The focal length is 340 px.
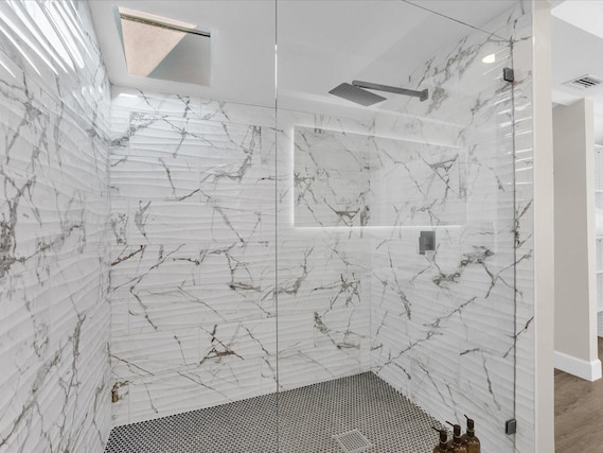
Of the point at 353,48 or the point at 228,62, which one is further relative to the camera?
the point at 228,62

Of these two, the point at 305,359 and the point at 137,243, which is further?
the point at 137,243

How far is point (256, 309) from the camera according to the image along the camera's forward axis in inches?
85.1

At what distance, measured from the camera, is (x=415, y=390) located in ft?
5.46

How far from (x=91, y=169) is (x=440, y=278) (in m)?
1.81

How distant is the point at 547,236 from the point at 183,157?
2123 millimetres

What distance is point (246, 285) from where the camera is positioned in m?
2.22

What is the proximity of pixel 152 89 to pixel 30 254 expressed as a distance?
4.91ft

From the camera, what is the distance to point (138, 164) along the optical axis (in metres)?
2.19

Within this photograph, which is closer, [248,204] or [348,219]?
[348,219]

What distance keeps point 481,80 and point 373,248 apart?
1.02 m

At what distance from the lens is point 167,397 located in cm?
221

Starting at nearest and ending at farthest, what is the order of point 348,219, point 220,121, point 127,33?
1. point 348,219
2. point 127,33
3. point 220,121

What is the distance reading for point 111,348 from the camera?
2.13 meters

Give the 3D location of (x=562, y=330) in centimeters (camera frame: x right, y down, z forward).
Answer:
(223, 89, 280)

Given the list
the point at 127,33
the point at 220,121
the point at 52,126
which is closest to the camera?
the point at 52,126

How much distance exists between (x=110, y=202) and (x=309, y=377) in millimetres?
1588

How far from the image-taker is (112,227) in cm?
214

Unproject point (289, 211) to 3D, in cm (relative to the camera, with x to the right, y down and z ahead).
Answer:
(-5, -7, 155)

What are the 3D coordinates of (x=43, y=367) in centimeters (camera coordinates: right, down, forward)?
(-79, 43, 107)

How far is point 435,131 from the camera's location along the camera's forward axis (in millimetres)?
1633

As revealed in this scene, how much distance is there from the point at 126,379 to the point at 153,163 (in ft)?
4.49

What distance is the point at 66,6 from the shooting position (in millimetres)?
1270
